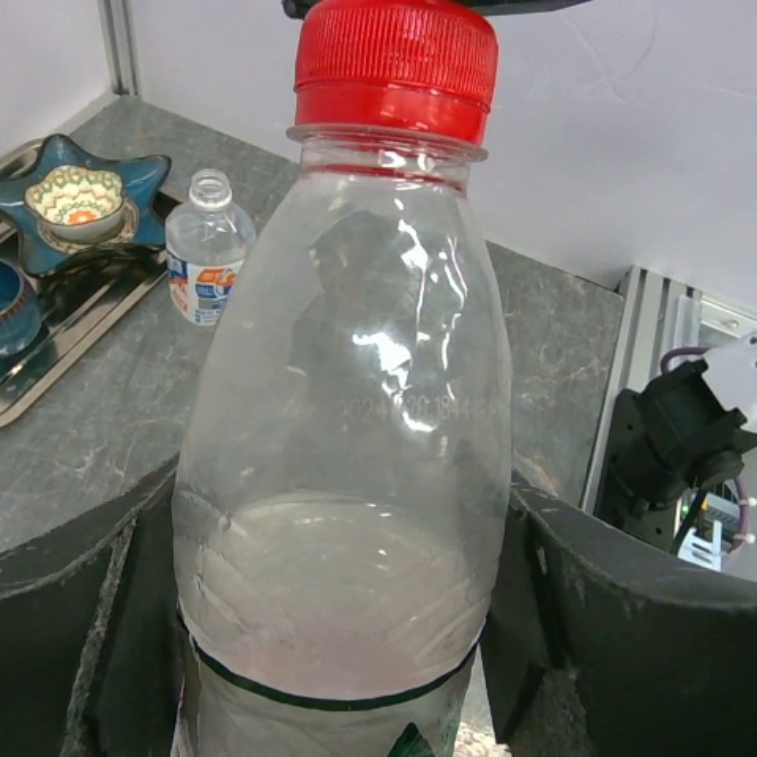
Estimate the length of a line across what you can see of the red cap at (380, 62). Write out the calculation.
Actual span ≈ 2.9 cm
Edge pixels: (299, 54), (493, 75)
Apparent span = sqrt((493 - 299)^2 + (75 - 54)^2) = 195 px
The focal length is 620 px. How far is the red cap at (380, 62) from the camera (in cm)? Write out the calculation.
Depth = focal length * actual span / apparent span = 620 * 2.9 / 195 = 9.2 cm
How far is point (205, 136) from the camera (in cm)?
79.7
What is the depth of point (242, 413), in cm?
9.2
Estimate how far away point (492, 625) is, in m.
0.121
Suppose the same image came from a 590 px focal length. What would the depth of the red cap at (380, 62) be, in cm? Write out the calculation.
Depth = focal length * actual span / apparent span = 590 * 2.9 / 195 = 8.8 cm
